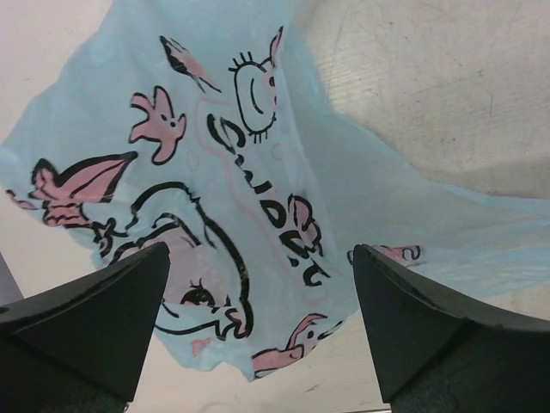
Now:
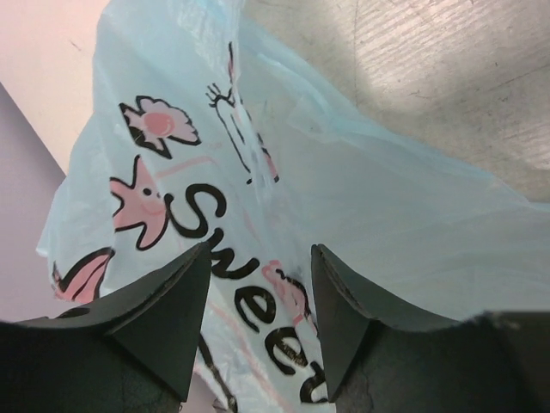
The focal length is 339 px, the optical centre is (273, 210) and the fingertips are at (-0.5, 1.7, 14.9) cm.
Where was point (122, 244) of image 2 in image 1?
[142, 152]
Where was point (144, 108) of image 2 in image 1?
[180, 49]
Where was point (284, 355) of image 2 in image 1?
[291, 251]
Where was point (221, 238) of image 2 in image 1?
[242, 162]
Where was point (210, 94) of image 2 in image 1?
[238, 59]
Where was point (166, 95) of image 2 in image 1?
[192, 48]
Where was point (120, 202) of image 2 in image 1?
[147, 115]
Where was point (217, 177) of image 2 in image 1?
[237, 119]
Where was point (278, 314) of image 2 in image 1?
[287, 222]
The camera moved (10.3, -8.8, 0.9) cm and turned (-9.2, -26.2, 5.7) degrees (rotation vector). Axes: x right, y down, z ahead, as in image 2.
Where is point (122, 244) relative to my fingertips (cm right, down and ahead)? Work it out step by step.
Match in image 1: (142, 152)
Lens distortion: small
Corrected for the turn = (142, 152) rotated by (9.2, 26.2, -5.7) degrees = (294, 105)
Shift in x = 294 - 122 = 172 px
Pixels from centre = 294 - 273 = 21 px
Depth = (focal length · move right - pixels from centre · move ahead) / shift = (339 · 10.3 - 21 · 0.9) / 172 = (3491.7 - 18.9) / 172 = 3472.8 / 172 = 20.2 cm
Right of the camera = (x - centre x) · depth / focal length = (122 - 273) · 20.2 / 339 = -9.0 cm
Down from the camera = (y - centre y) · depth / focal length = (244 - 210) · 20.2 / 339 = 2.0 cm
From the fingertips = (right, down, depth) - fingertips = (-9.0, 2.0, 20.2) - (-0.5, 1.7, 14.9) = (-8.5, 0.3, 5.3) cm
Between the fingers? no
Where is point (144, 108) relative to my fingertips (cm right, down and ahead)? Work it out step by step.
Match in image 1: (180, 49)
Lens distortion: small
Corrected for the turn = (180, 49) rotated by (9.2, 26.2, -5.7) degrees = (317, -15)
Shift in x = 317 - 144 = 173 px
Pixels from centre = 317 - 273 = 44 px
Depth = (focal length · move right - pixels from centre · move ahead) / shift = (339 · 10.3 - 44 · 0.9) / 173 = (3491.7 - 39.6) / 173 = 3452.1 / 173 = 20.0 cm
Right of the camera = (x - centre x) · depth / focal length = (144 - 273) · 20.0 / 339 = -7.6 cm
Down from the camera = (y - centre y) · depth / focal length = (108 - 210) · 20.0 / 339 = -6.0 cm
From the fingertips = (right, down, depth) - fingertips = (-7.6, -6.0, 20.0) - (-0.5, 1.7, 14.9) = (-7.1, -7.7, 5.1) cm
Between the fingers? no
